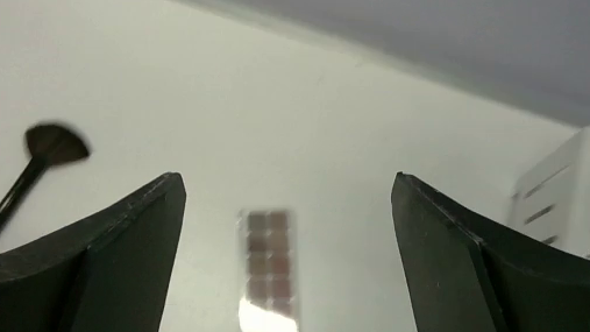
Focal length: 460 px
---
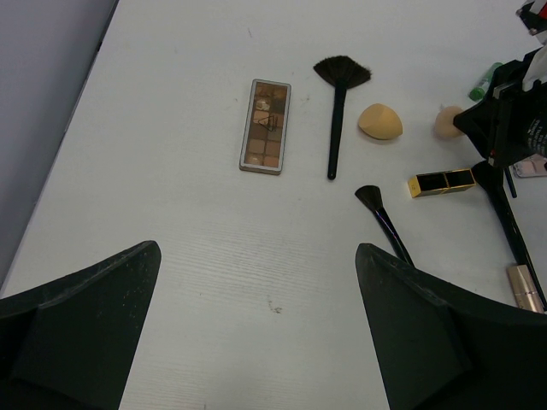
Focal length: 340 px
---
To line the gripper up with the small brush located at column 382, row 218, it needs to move 14cm to the right.
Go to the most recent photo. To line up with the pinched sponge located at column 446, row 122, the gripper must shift right.
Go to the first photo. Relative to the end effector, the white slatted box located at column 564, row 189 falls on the right.
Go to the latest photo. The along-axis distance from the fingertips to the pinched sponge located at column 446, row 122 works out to 26cm.
